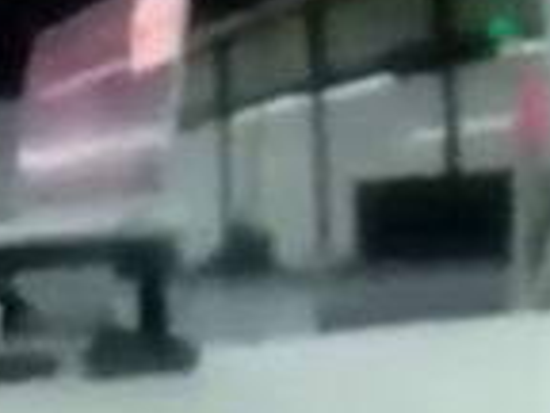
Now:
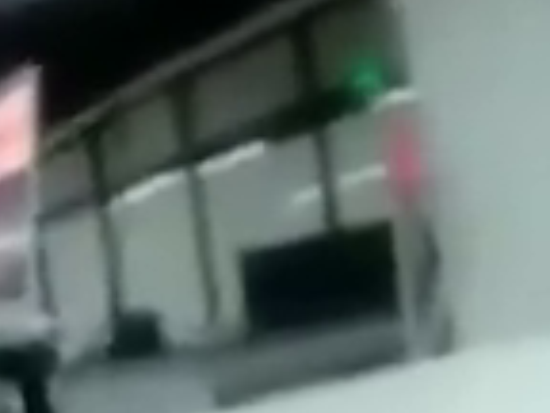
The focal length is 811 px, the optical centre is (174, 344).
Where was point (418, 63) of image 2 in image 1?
out of view
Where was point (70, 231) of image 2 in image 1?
[191, 140]
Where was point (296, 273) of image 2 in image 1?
[410, 211]
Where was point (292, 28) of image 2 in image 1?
out of view
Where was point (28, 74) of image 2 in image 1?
out of view
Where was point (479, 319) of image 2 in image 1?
out of view
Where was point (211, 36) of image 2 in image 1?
out of view
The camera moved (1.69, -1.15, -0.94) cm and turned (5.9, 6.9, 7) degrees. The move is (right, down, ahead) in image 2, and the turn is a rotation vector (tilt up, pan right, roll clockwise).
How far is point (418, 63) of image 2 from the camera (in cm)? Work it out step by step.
Same point in image 1: out of view, so can't triangulate
Estimated depth ≈ 295.1 cm
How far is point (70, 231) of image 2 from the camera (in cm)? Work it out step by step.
Same point in image 1: (191, 140)
Lens distortion: small
Corrected for the turn = (191, 140) rotated by (-5.9, -6.9, -7) degrees = (74, 231)
Disparity in x = 74 - 70 = 4 px, too small to triangulate
Estimated depth ≈ 541.5 cm
